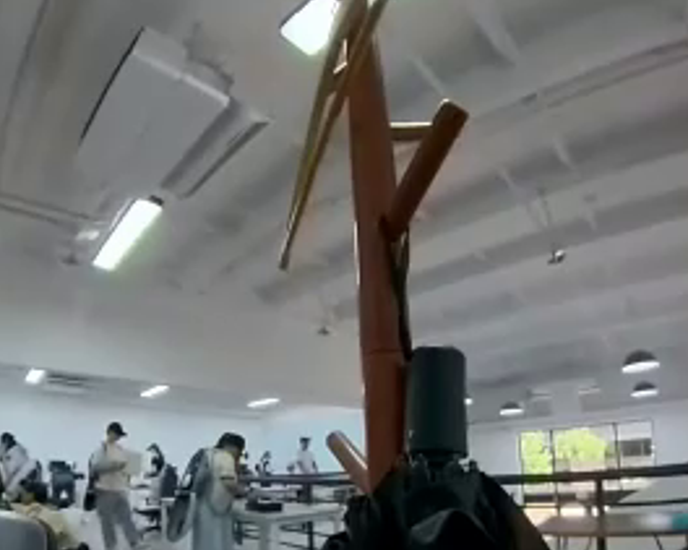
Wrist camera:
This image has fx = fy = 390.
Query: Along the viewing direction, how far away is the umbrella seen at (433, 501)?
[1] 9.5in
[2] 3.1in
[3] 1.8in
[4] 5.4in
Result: 4
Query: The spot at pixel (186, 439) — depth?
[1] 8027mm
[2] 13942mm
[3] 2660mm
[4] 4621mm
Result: 4
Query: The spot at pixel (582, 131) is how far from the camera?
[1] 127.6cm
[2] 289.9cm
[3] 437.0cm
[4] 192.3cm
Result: 2
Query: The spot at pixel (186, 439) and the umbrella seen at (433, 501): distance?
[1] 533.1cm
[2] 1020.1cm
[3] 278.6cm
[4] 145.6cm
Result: 1
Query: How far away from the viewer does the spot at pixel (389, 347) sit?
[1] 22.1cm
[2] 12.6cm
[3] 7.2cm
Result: 1
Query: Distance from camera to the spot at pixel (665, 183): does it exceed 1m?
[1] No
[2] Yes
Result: 2
